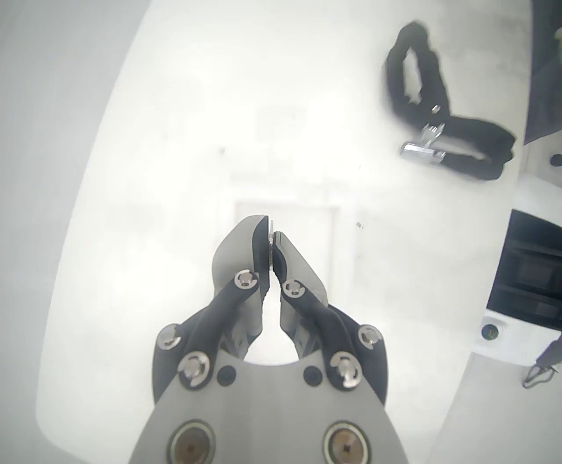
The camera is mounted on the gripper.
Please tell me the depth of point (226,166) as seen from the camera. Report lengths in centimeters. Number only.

28.3

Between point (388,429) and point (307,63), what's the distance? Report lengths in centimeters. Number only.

37.0

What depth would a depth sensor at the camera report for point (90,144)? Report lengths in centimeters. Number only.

28.9

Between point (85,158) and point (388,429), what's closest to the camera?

point (388,429)

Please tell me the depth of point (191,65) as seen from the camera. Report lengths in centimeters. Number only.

28.4

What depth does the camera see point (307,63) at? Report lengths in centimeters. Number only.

28.4

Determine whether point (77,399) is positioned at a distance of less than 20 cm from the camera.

no

